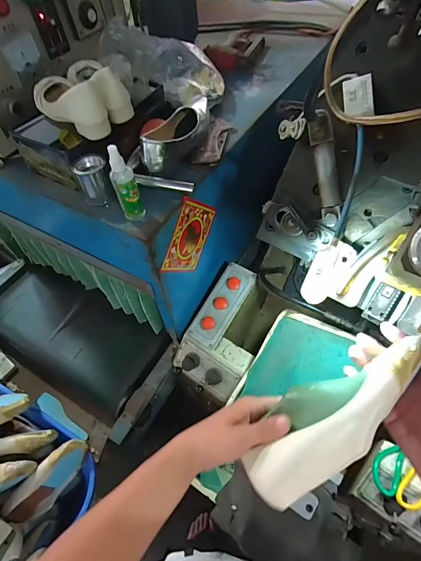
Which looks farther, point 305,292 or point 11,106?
point 11,106

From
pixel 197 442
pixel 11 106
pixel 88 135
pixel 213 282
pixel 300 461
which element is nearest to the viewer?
pixel 300 461

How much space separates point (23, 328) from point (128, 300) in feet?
1.448

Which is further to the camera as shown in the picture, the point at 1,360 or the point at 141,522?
the point at 1,360

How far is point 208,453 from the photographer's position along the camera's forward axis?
1.299 feet

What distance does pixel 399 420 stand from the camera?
40.3 cm

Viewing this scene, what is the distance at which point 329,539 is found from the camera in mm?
439

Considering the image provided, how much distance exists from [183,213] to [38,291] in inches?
27.68

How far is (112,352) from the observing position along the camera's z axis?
3.254 feet

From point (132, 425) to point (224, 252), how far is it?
1.689 ft

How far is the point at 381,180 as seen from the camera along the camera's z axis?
0.487 meters

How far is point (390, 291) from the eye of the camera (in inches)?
20.91

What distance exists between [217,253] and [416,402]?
589 millimetres

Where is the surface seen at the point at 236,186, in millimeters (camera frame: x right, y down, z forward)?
(67, -242, 844)

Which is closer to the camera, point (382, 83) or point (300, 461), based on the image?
point (300, 461)

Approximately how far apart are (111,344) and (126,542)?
26.43 inches

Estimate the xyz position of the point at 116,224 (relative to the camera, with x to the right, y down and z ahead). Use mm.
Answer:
(-176, -105, 615)

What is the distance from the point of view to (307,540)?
0.444 metres

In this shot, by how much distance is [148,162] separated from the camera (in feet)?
2.045

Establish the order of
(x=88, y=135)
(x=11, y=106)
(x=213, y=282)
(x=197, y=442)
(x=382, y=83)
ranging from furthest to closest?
(x=213, y=282), (x=11, y=106), (x=88, y=135), (x=382, y=83), (x=197, y=442)

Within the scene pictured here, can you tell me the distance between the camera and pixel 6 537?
662mm

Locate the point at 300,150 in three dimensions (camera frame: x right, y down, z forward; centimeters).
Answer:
(14.2, -20.5, 52.0)

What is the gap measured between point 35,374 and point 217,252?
0.714 metres
